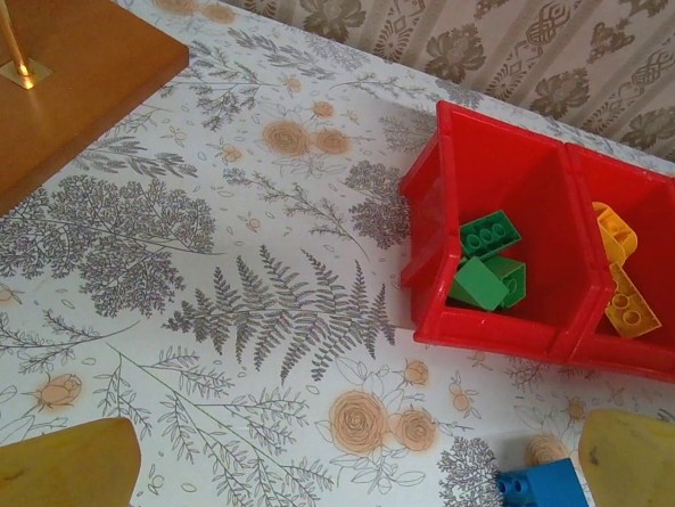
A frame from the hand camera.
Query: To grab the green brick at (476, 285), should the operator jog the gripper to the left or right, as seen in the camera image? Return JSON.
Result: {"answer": "right"}
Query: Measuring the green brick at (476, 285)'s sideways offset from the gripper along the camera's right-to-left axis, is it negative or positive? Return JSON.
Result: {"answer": "negative"}
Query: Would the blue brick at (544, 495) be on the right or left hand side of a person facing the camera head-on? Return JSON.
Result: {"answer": "left"}
